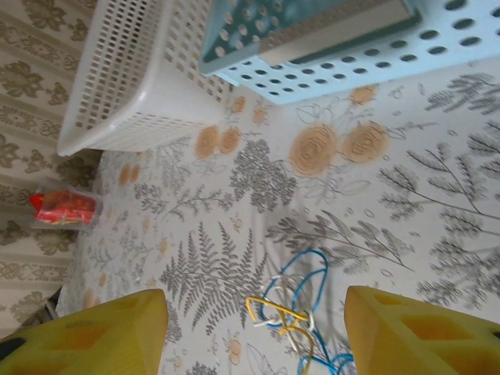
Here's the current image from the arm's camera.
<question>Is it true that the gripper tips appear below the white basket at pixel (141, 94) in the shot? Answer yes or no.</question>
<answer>yes</answer>
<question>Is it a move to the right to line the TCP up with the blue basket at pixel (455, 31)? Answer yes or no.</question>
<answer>yes</answer>
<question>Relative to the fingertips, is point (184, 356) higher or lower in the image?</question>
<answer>lower</answer>
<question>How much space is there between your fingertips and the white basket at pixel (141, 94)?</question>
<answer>19.1cm</answer>
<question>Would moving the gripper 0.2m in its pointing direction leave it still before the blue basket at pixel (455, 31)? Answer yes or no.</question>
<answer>no</answer>
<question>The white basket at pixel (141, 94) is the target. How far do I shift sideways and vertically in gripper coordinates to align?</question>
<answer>left 8.3cm, up 3.9cm</answer>
